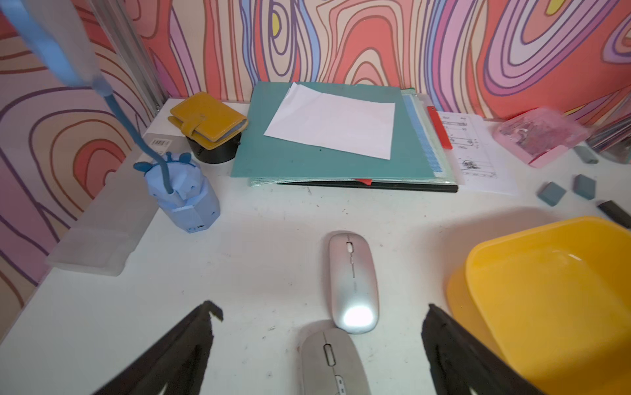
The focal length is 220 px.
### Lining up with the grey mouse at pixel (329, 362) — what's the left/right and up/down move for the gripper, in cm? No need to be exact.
Right 1 cm; down 14 cm

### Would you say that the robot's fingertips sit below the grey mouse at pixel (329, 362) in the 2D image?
No

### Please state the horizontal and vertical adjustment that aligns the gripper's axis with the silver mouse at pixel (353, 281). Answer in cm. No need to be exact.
Right 4 cm; down 11 cm

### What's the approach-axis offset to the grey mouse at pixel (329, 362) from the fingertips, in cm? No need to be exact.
Approx. 6 cm

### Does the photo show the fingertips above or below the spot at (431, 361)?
Above

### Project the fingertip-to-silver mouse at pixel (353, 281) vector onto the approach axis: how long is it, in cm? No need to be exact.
Approx. 12 cm

